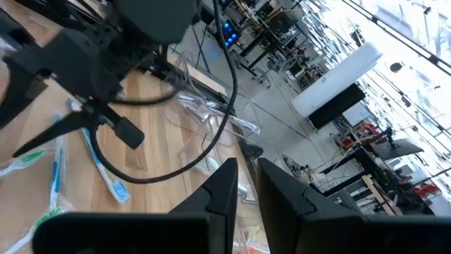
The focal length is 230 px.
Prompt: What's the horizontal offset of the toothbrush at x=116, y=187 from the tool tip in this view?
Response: Left 15.9 centimetres.

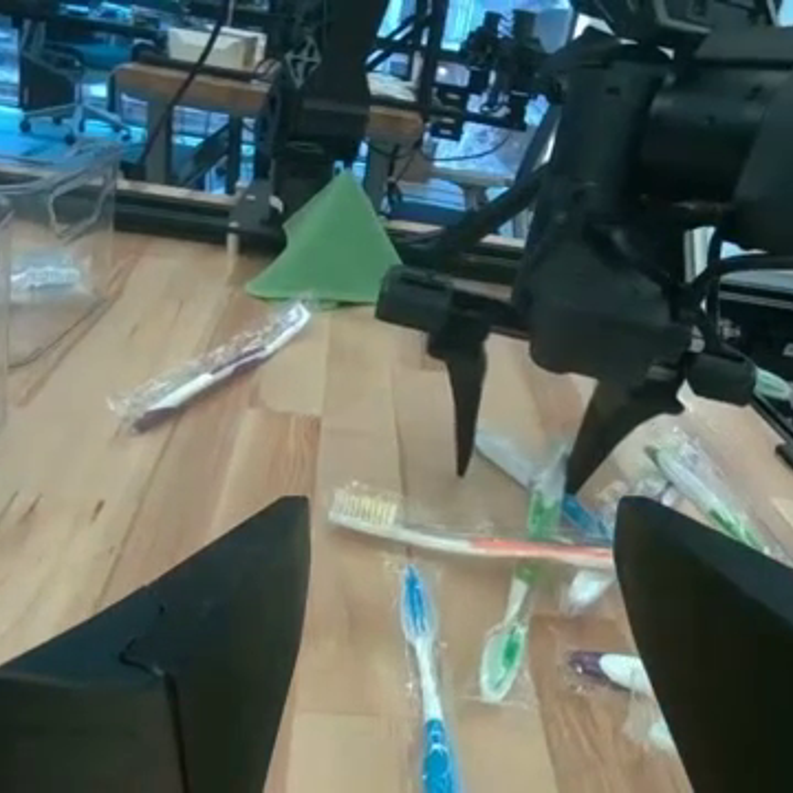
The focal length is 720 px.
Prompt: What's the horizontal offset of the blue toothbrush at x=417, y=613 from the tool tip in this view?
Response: Left 0.8 centimetres.

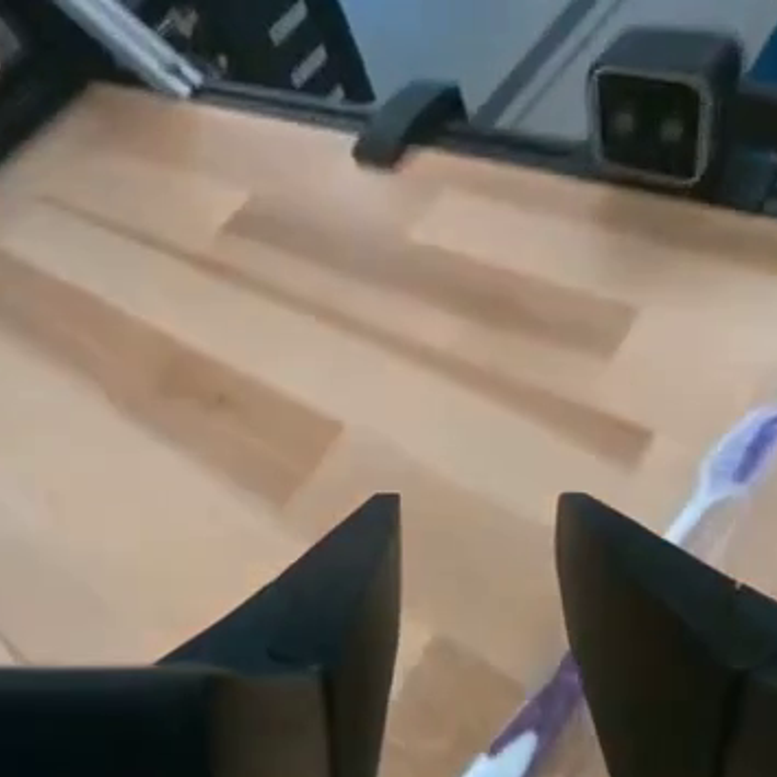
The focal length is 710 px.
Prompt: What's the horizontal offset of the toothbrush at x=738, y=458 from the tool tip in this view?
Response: Right 7.8 centimetres.

